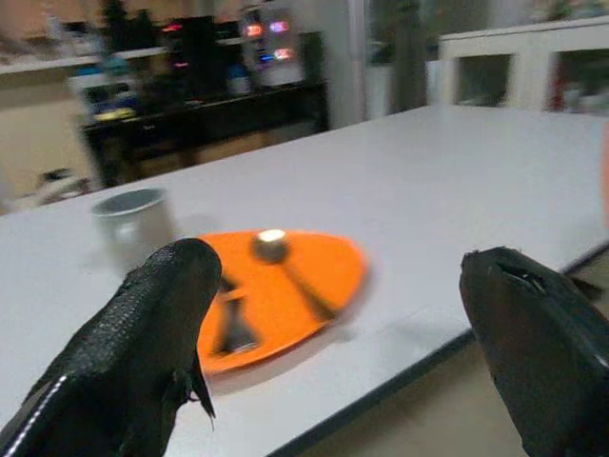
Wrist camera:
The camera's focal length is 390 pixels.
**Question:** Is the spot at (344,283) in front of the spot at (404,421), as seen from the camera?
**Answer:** yes

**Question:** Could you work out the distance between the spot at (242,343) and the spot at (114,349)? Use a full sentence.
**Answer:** Going straight from the spot at (242,343) to the spot at (114,349) covers 10.0 inches.

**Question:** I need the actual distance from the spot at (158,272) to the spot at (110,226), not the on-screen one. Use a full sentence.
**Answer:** The direct distance between the spot at (158,272) and the spot at (110,226) works out to 13.8 inches.

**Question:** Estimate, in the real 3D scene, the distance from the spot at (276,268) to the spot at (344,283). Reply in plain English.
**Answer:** Straight-line distance, the spot at (276,268) to the spot at (344,283): 3.0 inches.

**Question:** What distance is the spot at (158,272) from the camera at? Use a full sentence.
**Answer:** The distance from the camera to the spot at (158,272) is 3.0 inches.

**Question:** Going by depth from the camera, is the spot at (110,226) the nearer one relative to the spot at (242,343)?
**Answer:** no

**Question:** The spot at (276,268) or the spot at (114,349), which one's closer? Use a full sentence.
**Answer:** Comparing the spot at (114,349) with the spot at (276,268), the nearer to the camera is the spot at (114,349).

